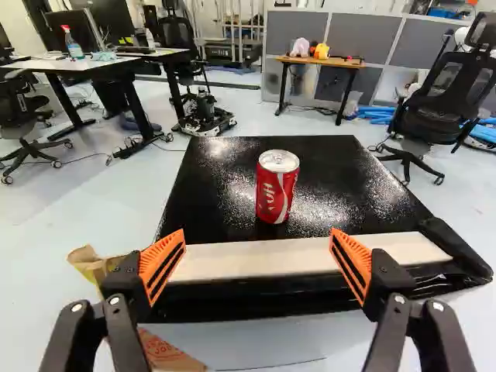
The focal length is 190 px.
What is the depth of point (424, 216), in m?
0.32
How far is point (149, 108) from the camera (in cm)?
287.4
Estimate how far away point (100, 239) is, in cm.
117.7
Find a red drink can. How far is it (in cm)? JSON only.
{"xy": [277, 187], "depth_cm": 24.6}
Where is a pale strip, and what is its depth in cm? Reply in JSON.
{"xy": [271, 260], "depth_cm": 25.4}
